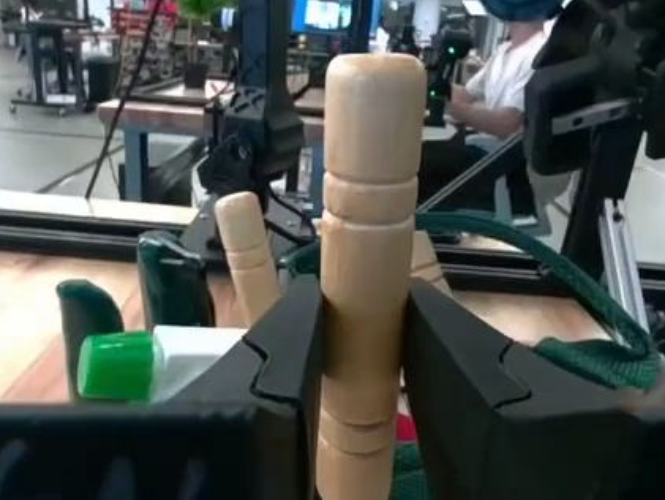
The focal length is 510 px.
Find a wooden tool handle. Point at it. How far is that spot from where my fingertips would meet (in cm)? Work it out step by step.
Where the fingertips would meet: at (365, 310), depth ≈ 11.0 cm
Wooden tool handle: at (365, 247), depth ≈ 9.1 cm
Forward = object depth − fingertip depth = 9.1 − 11.0 = -1.9 cm
Right of the fingertips ≈ -0.2 cm
Down from the fingertips ≈ -1.4 cm
Straight-line distance = √(forward² + right² + down²) = √((-1.9)² + (-0.2)² + (-1.4)²) = 2.4 cm
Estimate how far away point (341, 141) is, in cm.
8.8
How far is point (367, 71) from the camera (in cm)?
8.3
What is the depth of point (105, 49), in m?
4.759
